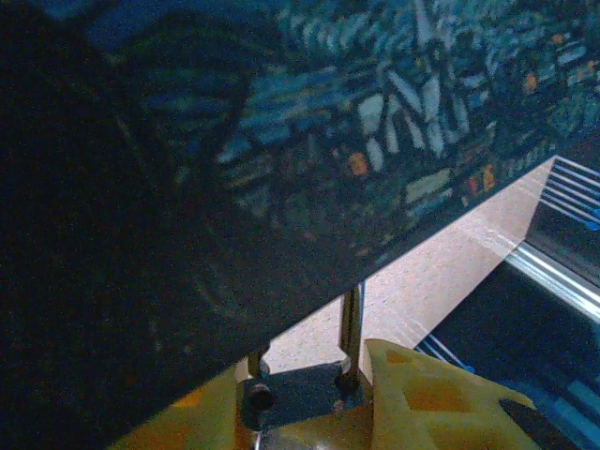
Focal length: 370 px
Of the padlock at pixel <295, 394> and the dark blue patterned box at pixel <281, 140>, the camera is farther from the padlock.
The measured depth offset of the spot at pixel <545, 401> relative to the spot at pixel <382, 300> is 8 inches.
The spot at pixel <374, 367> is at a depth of 3 inches.
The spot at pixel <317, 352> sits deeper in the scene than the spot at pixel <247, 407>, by 13 inches.
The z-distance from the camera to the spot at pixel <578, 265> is 26 inches.
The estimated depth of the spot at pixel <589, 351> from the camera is 26 inches.
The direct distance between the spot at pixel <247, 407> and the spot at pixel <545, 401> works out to 30 inches.
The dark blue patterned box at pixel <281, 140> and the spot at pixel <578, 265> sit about 32 inches from each other.
